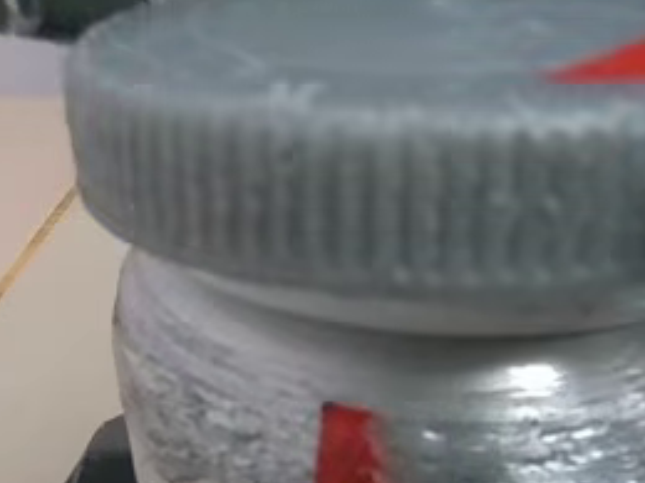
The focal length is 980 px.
Prompt: I'm wondering how far the spot at (517, 424) is from the spot at (405, 313). [centimeters] Return JSON.
Response: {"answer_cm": 1}

Prompt: How far does the camera sit from the spot at (601, 439) in centimeters? Return JSON.
Response: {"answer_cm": 5}

Prompt: Camera distance of the spot at (405, 313) in centimeters? Return JSON.
Response: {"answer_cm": 5}

Prompt: From where this photo was taken, how far away is the spot at (256, 370) in centimeters? Return JSON.
Response: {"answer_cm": 5}

Prompt: Estimate the distance between the camera and the spot at (150, 476). [centimeters] Return JSON.
Response: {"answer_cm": 6}

Prompt: What's the straight distance from the spot at (256, 370) over to the spot at (601, 439) in centimeters? Return JSON.
Response: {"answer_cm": 2}

Prompt: What distance is the spot at (293, 328) from the camera at in centimeters? Return JSON.
Response: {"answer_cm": 5}

Prompt: The spot at (499, 350) to the spot at (293, 328), how far in centimeters? Return JSON.
Response: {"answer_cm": 1}

